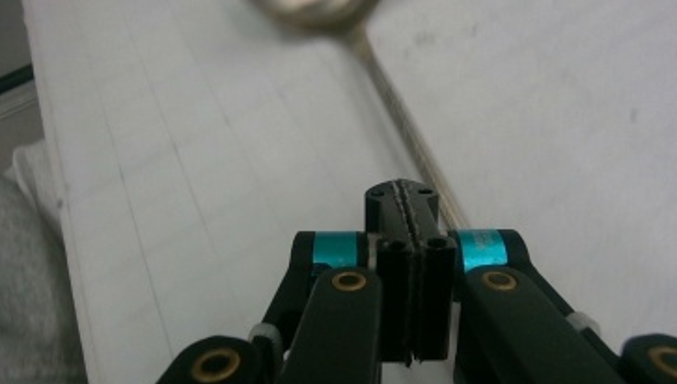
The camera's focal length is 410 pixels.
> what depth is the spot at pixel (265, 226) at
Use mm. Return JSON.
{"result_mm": 140}
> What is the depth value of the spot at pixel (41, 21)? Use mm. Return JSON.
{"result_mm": 231}
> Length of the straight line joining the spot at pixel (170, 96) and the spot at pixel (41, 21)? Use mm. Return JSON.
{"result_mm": 113}
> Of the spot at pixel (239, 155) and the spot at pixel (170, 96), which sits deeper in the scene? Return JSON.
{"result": "spot at pixel (170, 96)"}
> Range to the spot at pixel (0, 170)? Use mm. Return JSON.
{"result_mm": 1138}
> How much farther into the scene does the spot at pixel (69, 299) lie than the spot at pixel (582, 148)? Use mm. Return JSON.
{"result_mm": 82}
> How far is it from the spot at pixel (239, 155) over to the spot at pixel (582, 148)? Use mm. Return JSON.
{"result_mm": 122}
